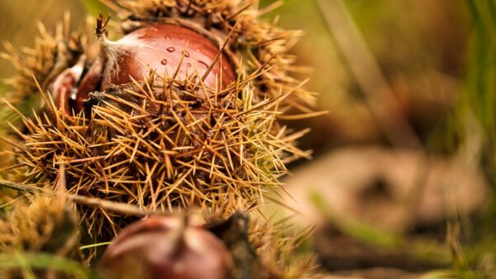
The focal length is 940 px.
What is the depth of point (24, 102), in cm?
21.8
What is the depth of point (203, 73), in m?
0.201
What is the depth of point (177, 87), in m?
0.195
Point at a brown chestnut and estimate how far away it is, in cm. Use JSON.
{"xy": [166, 56], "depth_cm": 20.0}
